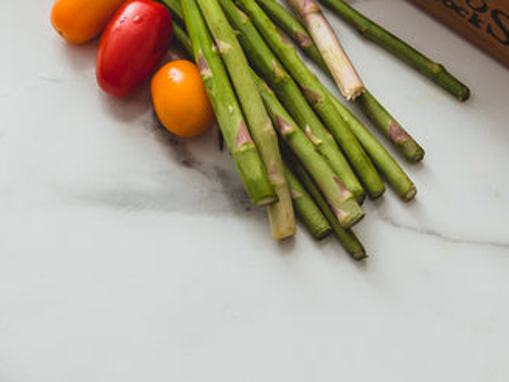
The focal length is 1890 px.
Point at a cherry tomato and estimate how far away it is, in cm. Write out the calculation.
Pixel: (132, 45)
Opposite edges: (109, 93), (154, 0)
Size in the image = √((154 − 109)² + (93 − 0)²) = 103 px
Real size ≈ 3.8 cm
Depth = focal length × real size ÷ size in the image = 1890 × 3.8 ÷ 103 = 69.7 cm
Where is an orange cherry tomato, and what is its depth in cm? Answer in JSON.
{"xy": [92, 0], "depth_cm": 69.4}
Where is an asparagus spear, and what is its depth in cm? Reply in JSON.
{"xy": [222, 36], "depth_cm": 68.5}
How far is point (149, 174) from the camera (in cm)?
68.8
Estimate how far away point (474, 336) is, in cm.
67.1
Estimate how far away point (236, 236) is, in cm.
68.0
